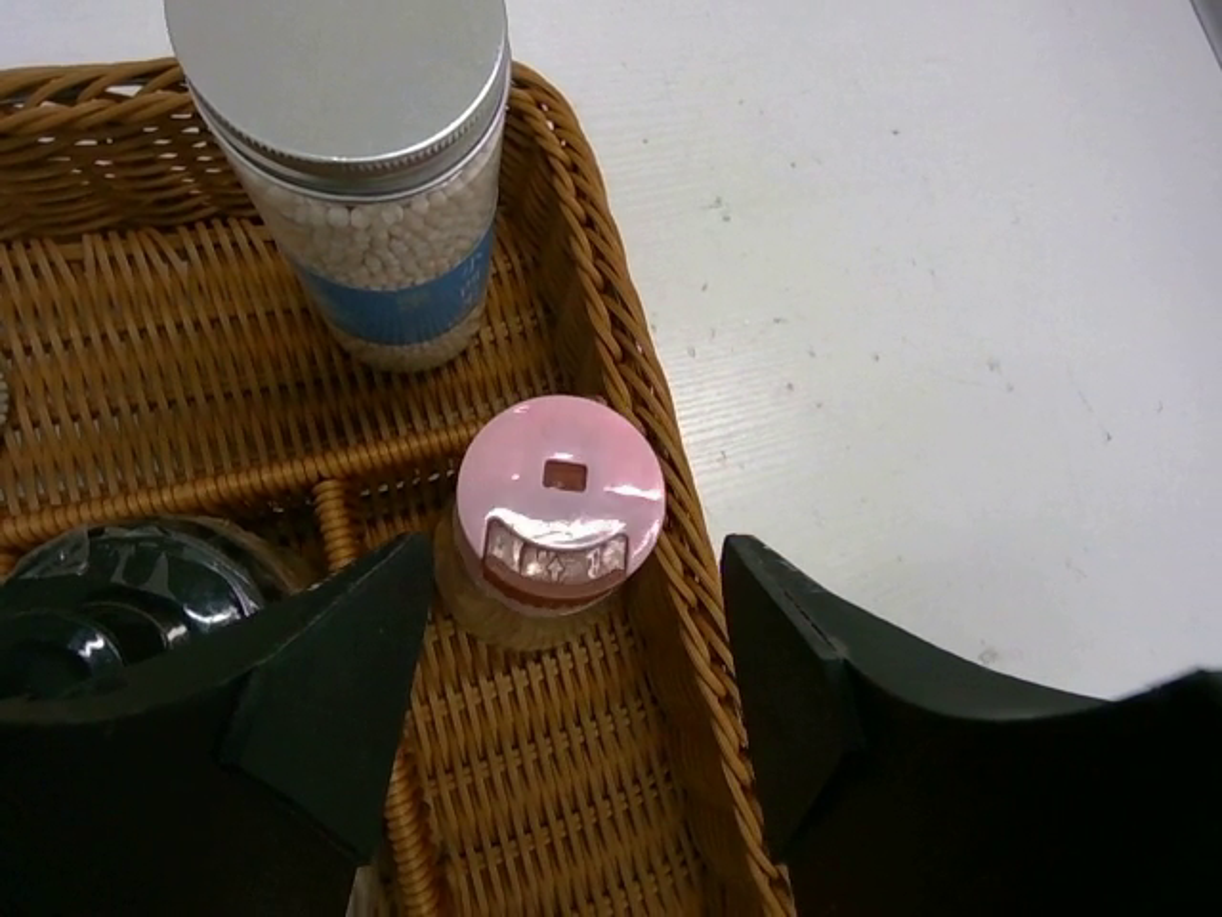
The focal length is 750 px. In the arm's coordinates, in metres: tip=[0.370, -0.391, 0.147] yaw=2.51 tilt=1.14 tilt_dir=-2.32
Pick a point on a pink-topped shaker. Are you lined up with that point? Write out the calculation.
Pink-topped shaker: pixel (558, 514)
Where the gripper would land if lowered straight down: (562, 558)
Error right in the picture ~ -0.001 m
Error up in the picture ~ 0.009 m
Picture right, in the arm's axes = (cos(yaw), sin(yaw)) = (cos(2.51), sin(2.51)) = (-0.807, 0.590)
Picture up, in the arm's axes = (-sin(yaw), cos(yaw)) = (-0.590, -0.807)
Move = error right * picture right + error up * picture up = -0.001 * (-0.807, 0.590) + 0.009 * (-0.590, -0.807) = (-0.005, -0.008) m
New position = tip + move = (0.370, -0.391) + (-0.005, -0.008) = (0.365, -0.399) m
Length of the move = sqrt((-0.005)**2 + (-0.008)**2) = 0.009 m
Lined up (within 0.02 m)? 0.009 < 0.02, so yes
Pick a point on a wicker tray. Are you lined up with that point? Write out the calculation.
Wicker tray: pixel (575, 778)
Where the gripper would land if lowered straight down: (562, 558)
Error right in the picture ~ 0.029 m
Error up in the picture ~ -0.062 m
Picture right, in the arm's axes = (cos(yaw), sin(yaw)) = (cos(2.51), sin(2.51)) = (-0.807, 0.590)
Picture up, in the arm's axes = (-sin(yaw), cos(yaw)) = (-0.590, -0.807)
Move = error right * picture right + error up * picture up = 0.029 * (-0.807, 0.590) + (-0.062) * (-0.590, -0.807) = (0.013, 0.067) m
New position = tip + move = (0.370, -0.391) + (0.013, 0.067) = (0.383, -0.324) m
Length of the move = sqrt(0.013**2 + 0.067**2) = 0.068 m
Lined up (within 0.02 m)? 0.068 >= 0.02, so no
